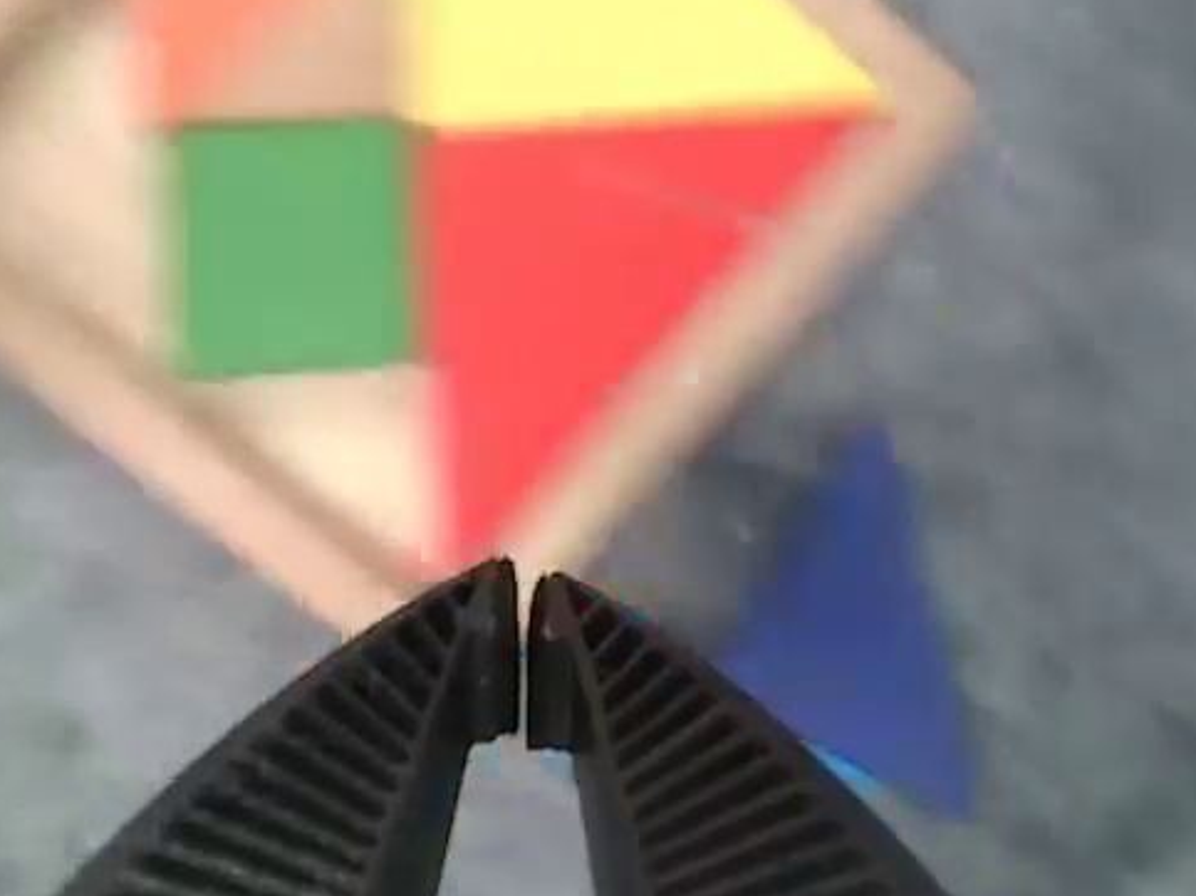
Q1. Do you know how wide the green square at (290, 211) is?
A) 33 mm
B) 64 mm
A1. A

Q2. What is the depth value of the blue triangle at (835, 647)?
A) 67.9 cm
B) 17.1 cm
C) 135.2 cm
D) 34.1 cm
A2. B

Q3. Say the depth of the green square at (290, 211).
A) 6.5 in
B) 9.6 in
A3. A

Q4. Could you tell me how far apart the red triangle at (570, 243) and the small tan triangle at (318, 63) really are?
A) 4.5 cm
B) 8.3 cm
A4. A

